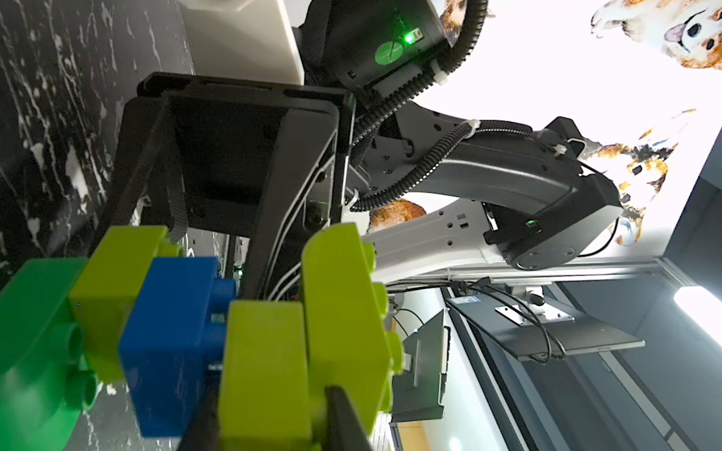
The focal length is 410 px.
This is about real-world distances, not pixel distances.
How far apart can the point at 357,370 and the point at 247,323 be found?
2.8 cm

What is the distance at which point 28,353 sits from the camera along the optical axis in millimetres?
81

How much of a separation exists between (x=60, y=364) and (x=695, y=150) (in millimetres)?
1137

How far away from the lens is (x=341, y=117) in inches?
6.93

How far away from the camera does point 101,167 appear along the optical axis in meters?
0.148

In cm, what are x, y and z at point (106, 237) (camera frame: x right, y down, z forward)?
(-7.9, 0.4, 11.4)

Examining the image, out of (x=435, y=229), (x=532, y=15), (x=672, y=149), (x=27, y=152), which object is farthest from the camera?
(x=672, y=149)

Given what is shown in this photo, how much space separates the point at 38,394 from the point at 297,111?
0.380ft

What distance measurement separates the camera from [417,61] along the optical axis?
21.6cm

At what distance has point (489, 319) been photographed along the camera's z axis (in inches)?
37.83

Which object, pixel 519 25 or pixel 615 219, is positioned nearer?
pixel 615 219

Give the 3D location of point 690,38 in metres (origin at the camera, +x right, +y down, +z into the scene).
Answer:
(0.549, -0.309, 0.817)

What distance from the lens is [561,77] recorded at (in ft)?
2.663

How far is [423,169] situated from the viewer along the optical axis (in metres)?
0.294

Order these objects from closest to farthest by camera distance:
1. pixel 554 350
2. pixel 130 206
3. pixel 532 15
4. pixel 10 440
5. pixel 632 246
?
1. pixel 10 440
2. pixel 130 206
3. pixel 532 15
4. pixel 554 350
5. pixel 632 246

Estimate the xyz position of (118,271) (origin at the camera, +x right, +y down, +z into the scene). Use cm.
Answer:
(-6.9, 1.3, 10.7)

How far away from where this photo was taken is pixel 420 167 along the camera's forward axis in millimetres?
292

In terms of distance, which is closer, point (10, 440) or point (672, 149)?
point (10, 440)

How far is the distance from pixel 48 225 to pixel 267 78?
10.1 cm

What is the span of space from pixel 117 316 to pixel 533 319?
887 millimetres

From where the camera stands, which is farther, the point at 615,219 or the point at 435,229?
the point at 435,229

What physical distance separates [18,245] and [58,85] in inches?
2.08

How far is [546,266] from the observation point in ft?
1.506
